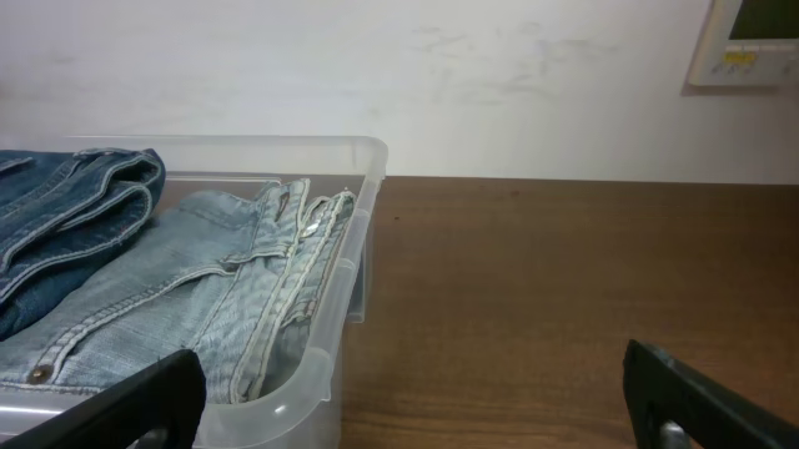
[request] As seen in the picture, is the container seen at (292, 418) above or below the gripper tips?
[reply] below
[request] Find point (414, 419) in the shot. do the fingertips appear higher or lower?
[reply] higher
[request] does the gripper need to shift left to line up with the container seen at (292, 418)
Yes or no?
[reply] yes
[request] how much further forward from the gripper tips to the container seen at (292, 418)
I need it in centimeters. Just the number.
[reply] 1.7
